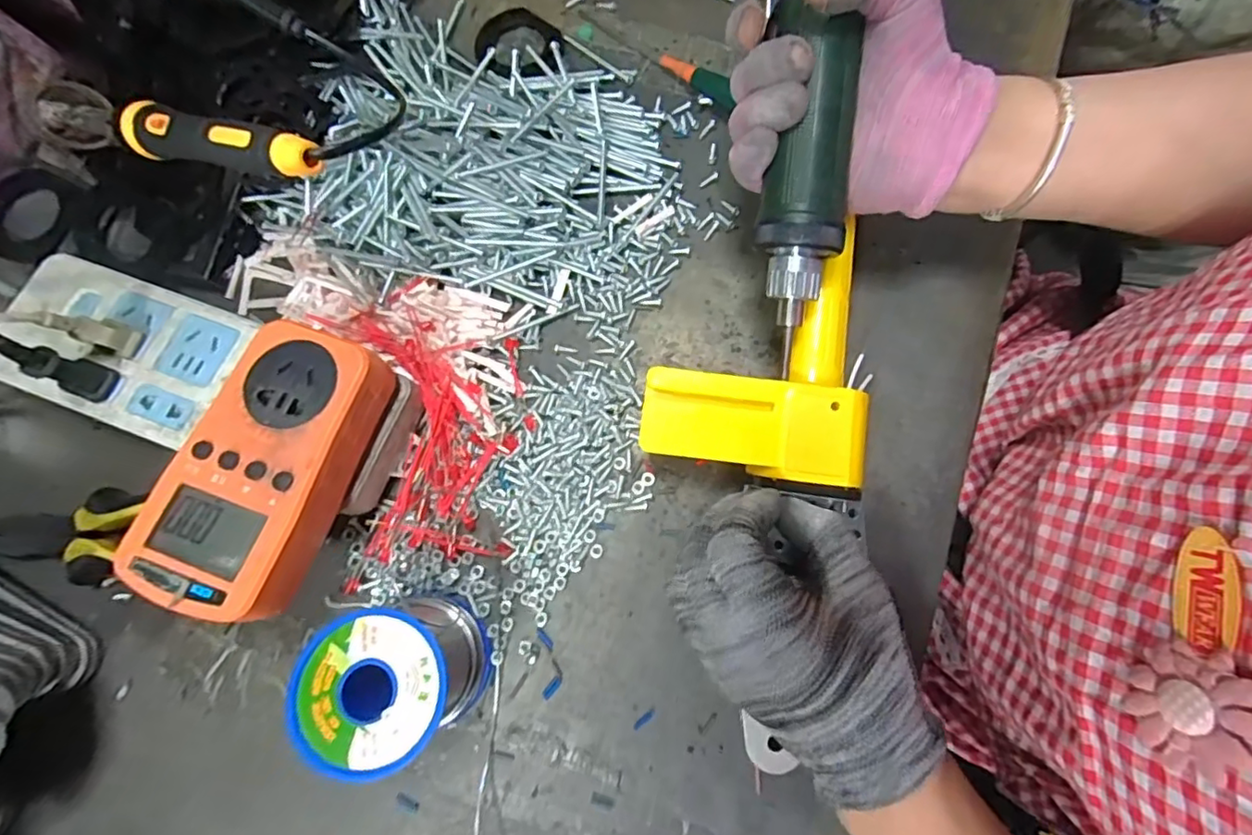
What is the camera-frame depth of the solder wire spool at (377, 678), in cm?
28.2
